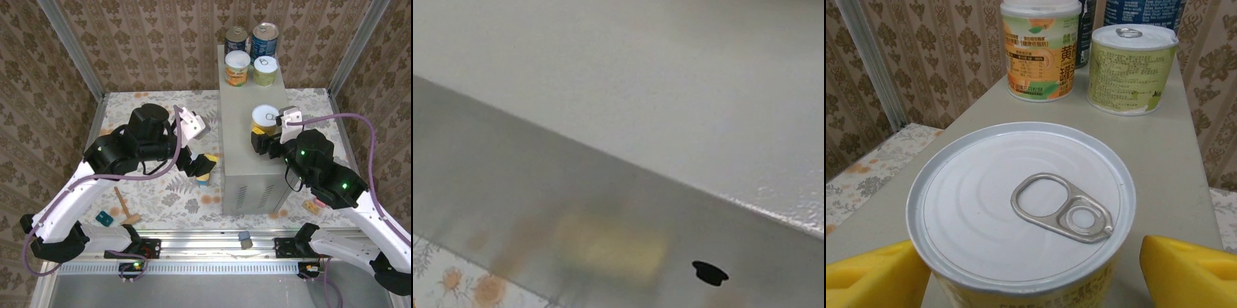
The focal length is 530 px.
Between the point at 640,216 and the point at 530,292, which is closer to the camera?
the point at 640,216

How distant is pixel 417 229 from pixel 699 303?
0.324 m

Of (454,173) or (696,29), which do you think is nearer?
(696,29)

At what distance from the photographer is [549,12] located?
0.188 metres

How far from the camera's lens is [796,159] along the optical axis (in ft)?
0.494

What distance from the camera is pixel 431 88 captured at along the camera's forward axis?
0.182 m

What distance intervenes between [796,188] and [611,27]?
0.083 m

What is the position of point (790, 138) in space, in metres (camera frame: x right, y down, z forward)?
(0.051, -0.005, 0.154)

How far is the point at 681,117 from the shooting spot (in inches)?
6.35

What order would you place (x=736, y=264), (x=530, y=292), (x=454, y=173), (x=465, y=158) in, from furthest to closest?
(x=530, y=292) > (x=454, y=173) > (x=465, y=158) > (x=736, y=264)

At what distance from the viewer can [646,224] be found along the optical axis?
19.2 centimetres

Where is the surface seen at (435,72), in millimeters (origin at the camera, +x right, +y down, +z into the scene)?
(-60, -27, 179)

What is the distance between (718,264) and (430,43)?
127 millimetres

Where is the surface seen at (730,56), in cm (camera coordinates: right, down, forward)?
(3.7, -3.2, 17.1)

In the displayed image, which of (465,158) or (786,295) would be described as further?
(465,158)

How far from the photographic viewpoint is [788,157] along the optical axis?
0.151 m

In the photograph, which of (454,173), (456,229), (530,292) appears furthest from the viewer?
(530,292)

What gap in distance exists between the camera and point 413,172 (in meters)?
0.301

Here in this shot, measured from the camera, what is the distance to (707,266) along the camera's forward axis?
199 millimetres

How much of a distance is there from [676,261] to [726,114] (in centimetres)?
7.5

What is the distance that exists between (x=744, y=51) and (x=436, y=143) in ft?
0.447

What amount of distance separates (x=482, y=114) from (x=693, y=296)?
0.128 meters

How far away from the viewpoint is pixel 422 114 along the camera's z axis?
0.210m
